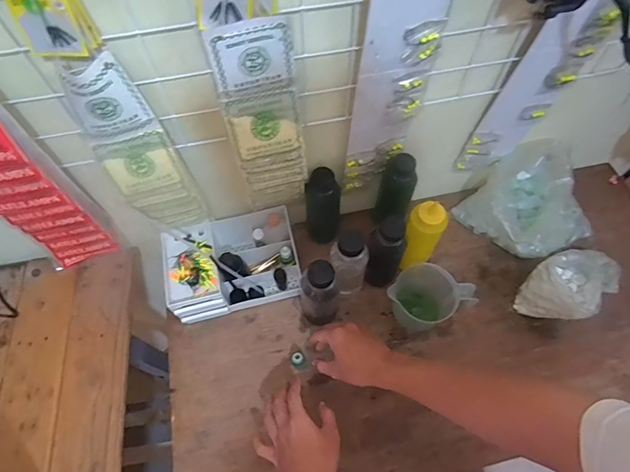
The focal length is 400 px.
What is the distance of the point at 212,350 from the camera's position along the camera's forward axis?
2.331ft

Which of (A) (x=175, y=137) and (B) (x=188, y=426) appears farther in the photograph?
(B) (x=188, y=426)

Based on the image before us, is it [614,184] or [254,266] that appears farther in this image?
[614,184]

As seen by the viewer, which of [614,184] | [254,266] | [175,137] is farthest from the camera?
[614,184]

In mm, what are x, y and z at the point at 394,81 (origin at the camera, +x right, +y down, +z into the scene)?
(104, -202, 526)

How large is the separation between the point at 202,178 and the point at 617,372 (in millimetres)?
763

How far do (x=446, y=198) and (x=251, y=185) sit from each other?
434 millimetres

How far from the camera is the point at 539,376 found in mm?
677

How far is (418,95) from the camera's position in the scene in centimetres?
56.6

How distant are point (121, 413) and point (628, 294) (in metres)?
0.89

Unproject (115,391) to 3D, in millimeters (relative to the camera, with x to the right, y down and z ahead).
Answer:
(-302, 235, 607)

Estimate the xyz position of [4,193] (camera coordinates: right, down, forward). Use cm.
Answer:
(-39.8, -5.5, 51.4)

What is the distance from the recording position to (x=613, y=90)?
2.176 feet

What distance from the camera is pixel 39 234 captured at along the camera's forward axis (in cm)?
61.9

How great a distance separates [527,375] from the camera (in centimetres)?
68.3

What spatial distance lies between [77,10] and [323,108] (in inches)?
11.91

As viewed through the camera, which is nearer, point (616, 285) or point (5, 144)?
point (5, 144)

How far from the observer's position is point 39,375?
61.3cm

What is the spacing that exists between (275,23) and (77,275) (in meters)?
0.54

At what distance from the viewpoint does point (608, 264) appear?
705 millimetres

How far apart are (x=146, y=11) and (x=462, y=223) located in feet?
2.14

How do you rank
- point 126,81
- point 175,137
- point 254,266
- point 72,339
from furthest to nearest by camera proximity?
point 254,266 → point 72,339 → point 175,137 → point 126,81

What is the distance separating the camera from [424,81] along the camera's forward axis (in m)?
0.55
